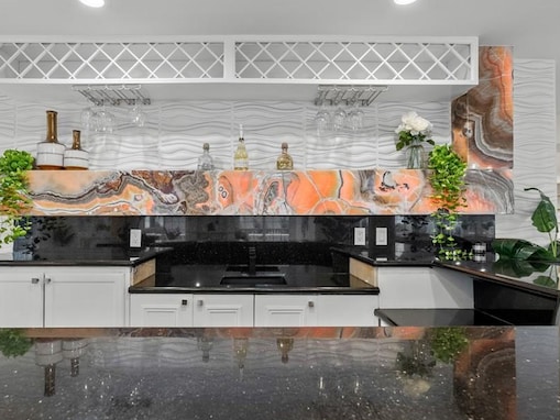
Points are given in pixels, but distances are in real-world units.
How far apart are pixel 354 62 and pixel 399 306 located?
1.73 metres

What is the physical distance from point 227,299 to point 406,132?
1844 mm

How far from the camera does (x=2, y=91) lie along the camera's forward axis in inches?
105

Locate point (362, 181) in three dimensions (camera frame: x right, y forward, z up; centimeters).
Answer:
(59, 268, 20)

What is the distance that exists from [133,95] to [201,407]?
2.65 meters

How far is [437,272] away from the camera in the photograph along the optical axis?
230cm

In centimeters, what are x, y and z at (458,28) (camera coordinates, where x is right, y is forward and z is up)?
(117, 247, 120)

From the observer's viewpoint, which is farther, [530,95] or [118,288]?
[530,95]

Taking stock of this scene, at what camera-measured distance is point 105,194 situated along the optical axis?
2.57 meters

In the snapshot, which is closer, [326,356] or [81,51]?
[326,356]

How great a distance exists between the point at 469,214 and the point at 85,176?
9.53 ft

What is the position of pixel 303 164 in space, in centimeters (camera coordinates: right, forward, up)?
(18, 300, 37)

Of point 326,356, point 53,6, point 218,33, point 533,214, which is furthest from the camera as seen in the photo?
point 533,214

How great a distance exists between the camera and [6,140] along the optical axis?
9.15ft

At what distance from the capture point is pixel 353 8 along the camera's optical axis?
7.24 ft

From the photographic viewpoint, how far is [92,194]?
2559mm

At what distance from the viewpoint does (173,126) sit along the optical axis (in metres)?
2.93

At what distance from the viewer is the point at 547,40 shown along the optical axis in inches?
107

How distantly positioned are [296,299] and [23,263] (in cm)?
171

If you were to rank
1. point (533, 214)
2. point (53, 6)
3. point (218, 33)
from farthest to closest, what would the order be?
point (533, 214) > point (218, 33) > point (53, 6)

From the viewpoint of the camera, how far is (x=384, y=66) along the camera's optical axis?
277cm

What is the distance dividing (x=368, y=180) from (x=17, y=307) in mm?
2470

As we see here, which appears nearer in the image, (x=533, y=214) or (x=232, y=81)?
(x=232, y=81)
